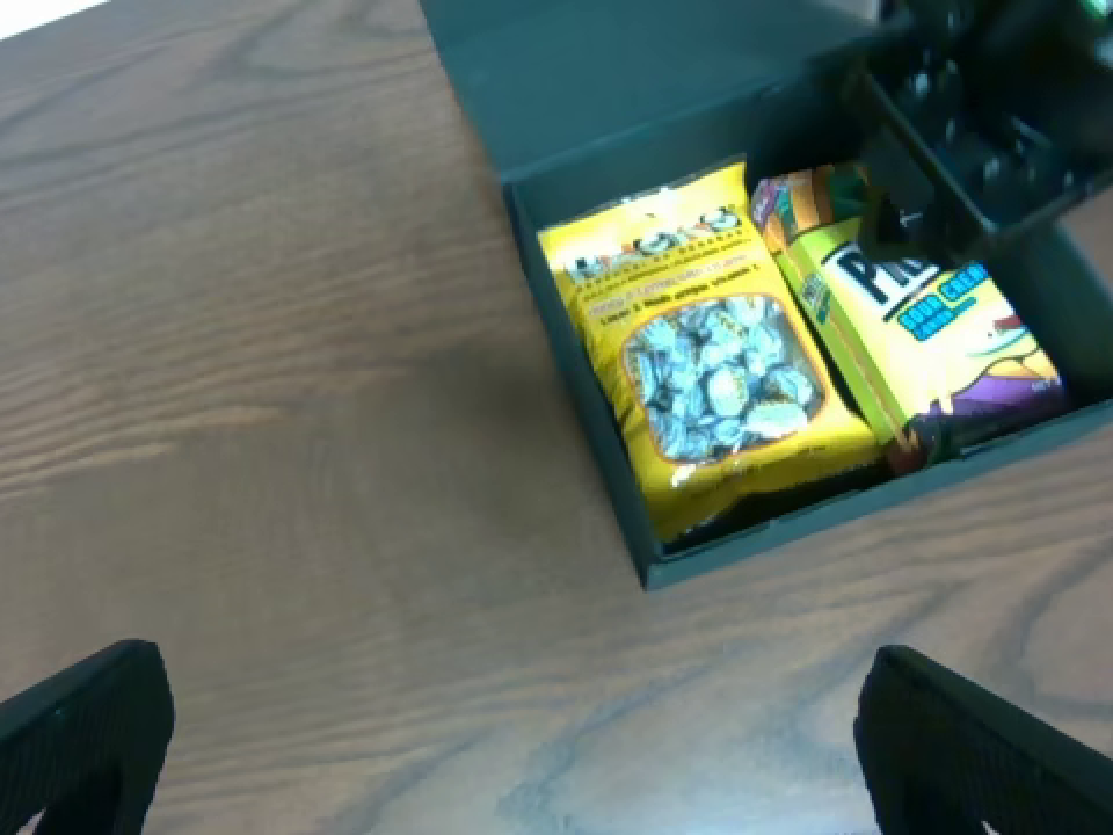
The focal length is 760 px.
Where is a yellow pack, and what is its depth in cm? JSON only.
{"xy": [740, 427], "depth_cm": 33.5}
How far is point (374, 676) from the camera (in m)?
0.355
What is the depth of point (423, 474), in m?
0.383
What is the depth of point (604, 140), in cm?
33.7
